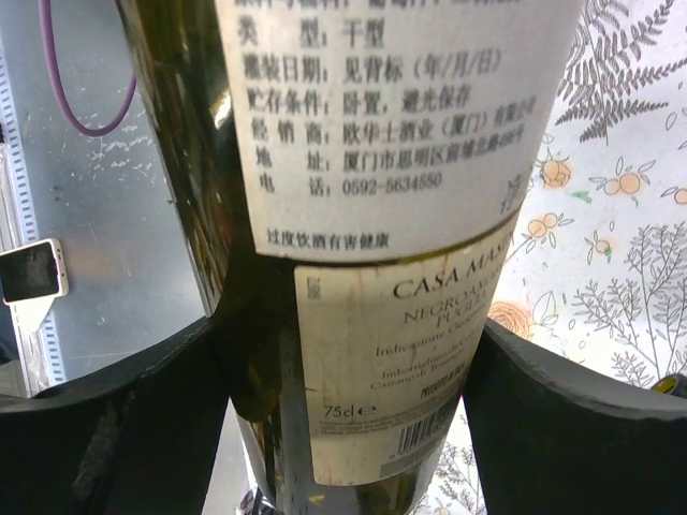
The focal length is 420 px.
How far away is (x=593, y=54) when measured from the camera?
267mm

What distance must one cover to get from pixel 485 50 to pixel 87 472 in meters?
0.08

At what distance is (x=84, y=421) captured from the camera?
6.1 cm

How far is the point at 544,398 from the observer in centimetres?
7.7

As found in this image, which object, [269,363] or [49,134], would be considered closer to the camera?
[269,363]

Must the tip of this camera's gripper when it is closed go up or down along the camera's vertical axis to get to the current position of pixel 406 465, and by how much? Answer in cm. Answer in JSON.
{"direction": "down", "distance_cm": 3.4}

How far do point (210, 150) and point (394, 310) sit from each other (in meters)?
0.04

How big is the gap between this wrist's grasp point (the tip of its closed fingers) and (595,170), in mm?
223

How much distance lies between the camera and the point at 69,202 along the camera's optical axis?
21.67 inches

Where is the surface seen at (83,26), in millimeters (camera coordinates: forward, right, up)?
(494, -315, 281)

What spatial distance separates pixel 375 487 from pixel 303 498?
0.84 inches

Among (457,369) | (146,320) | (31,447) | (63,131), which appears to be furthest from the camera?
(63,131)

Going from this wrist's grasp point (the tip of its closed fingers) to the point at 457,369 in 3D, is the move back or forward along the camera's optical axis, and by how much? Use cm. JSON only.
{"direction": "back", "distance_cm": 5.3}

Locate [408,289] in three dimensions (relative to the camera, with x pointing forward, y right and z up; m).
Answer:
(0.068, 0.010, -0.004)

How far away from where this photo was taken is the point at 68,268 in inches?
22.42

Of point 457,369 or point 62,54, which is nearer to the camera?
point 457,369

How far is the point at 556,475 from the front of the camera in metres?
0.07

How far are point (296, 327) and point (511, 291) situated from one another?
0.27m

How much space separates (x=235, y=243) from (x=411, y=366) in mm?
41

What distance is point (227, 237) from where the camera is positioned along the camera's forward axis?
6.9 centimetres

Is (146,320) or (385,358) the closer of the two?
(385,358)

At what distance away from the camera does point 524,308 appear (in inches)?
12.06

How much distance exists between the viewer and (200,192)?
6.8 centimetres

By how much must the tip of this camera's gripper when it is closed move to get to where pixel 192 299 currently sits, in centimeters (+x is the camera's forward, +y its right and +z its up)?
(31.4, -16.9, -2.2)

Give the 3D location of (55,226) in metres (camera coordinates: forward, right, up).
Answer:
(0.572, -0.402, 0.048)

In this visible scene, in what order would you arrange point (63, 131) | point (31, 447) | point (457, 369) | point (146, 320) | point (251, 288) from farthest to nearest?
1. point (63, 131)
2. point (146, 320)
3. point (457, 369)
4. point (251, 288)
5. point (31, 447)
